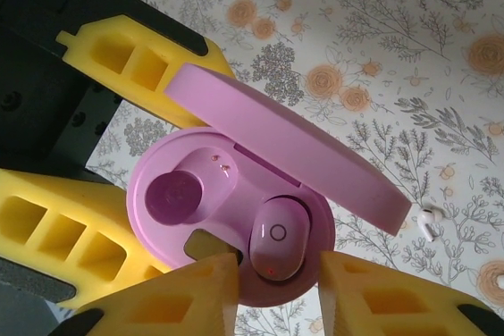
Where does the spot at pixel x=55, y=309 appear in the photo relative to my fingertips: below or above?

Below.

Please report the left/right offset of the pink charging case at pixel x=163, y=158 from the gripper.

Left: 3.0 centimeters.

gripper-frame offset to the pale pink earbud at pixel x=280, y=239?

Right: 0.0 centimeters, then up: 1.2 centimeters, then back: 0.2 centimeters.

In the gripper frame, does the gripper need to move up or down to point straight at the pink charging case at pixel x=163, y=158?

Up.

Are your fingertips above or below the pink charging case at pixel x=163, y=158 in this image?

Below.

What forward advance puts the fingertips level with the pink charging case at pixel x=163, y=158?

1.1 centimeters.

